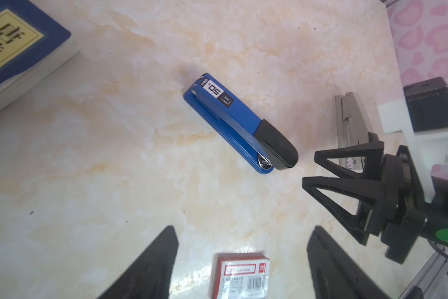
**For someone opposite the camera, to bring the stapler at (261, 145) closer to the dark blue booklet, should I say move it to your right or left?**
Right.

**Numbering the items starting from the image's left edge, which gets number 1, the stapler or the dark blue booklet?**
The dark blue booklet.

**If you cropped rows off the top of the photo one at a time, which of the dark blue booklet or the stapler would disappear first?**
The dark blue booklet.

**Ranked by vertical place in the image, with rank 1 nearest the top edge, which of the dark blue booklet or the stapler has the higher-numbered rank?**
The stapler.

